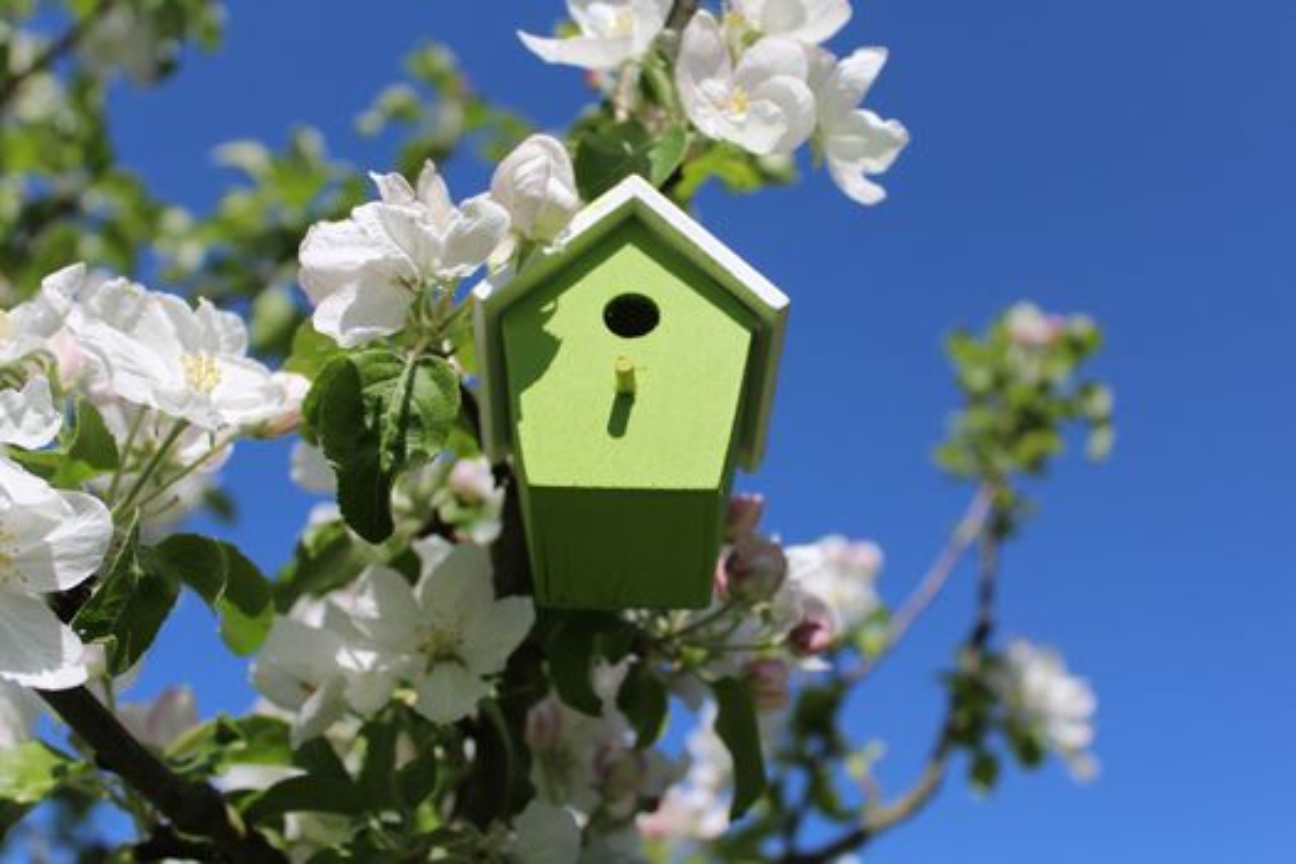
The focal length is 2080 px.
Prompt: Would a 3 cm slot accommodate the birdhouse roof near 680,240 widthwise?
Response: no

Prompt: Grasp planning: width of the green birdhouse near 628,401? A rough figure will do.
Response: 5 cm

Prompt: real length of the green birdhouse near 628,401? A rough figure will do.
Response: 8 cm

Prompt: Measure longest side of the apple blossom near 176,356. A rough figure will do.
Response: 4 cm

